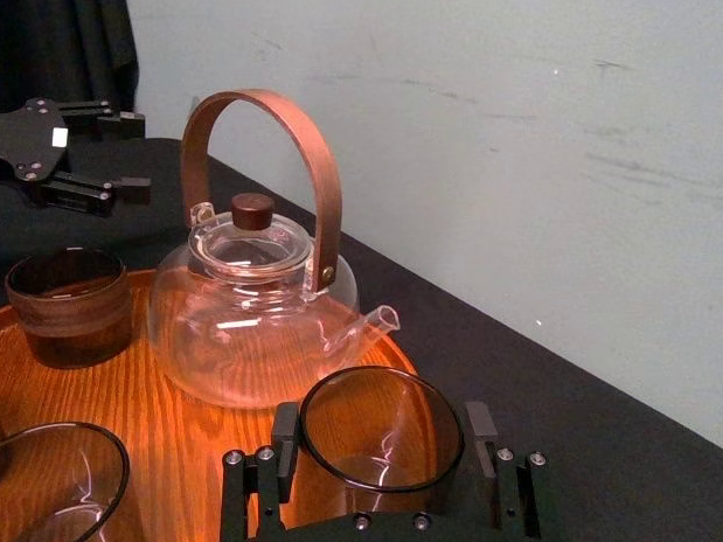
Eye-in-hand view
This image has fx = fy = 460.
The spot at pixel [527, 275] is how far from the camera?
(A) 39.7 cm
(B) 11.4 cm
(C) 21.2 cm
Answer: (A)
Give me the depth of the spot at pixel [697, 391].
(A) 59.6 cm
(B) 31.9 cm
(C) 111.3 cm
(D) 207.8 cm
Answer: (B)
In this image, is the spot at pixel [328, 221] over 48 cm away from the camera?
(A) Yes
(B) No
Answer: (B)
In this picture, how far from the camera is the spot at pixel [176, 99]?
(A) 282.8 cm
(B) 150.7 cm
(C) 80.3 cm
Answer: (C)
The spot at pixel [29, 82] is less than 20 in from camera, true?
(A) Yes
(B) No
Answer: (B)
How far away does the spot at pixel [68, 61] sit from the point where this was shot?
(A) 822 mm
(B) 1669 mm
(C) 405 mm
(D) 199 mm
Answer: (A)
